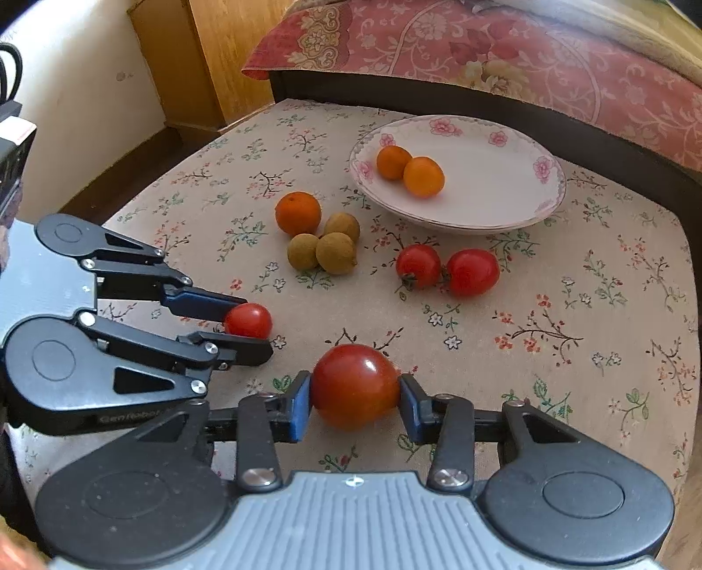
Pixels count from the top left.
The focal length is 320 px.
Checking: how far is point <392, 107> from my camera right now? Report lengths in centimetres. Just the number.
37.3
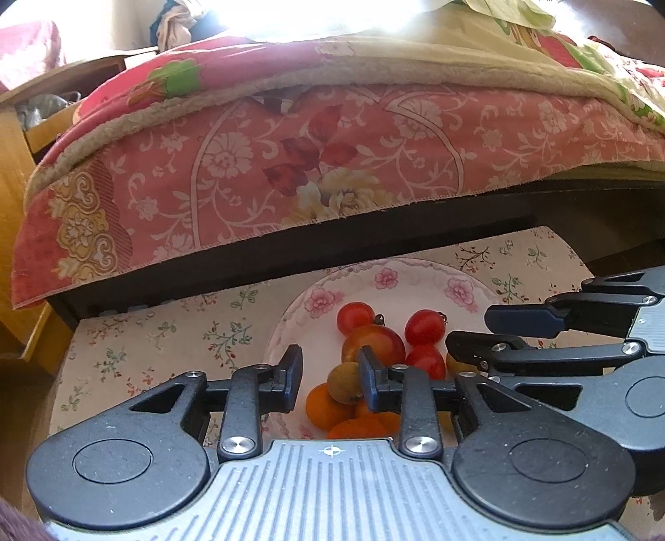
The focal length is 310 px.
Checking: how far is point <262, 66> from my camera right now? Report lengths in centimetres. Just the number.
19.4
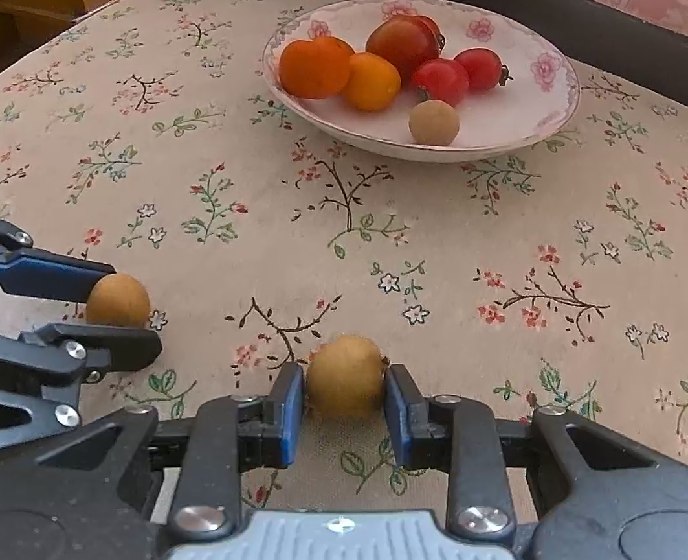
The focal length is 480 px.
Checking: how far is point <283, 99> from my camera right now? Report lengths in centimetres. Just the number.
22.2
